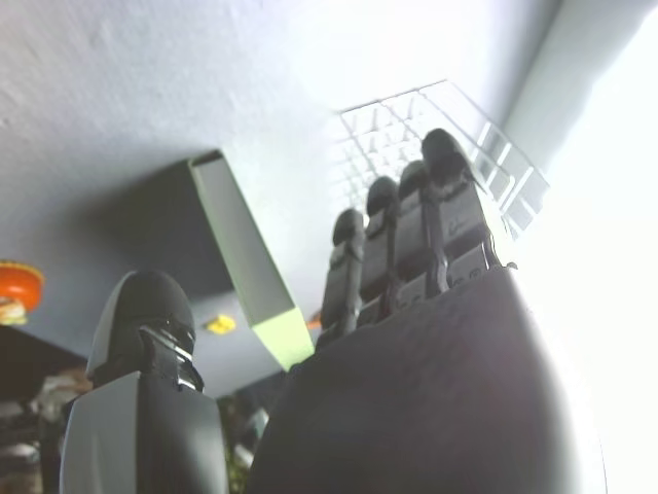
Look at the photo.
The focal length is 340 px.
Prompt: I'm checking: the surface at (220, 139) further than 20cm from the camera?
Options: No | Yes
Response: Yes

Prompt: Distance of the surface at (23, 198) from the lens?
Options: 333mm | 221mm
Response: 221mm

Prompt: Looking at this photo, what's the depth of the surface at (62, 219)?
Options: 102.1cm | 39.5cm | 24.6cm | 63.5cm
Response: 24.6cm

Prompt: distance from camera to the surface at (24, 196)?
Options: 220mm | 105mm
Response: 220mm

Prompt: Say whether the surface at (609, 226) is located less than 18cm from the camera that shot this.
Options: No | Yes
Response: No

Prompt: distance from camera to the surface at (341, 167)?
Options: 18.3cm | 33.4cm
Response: 33.4cm

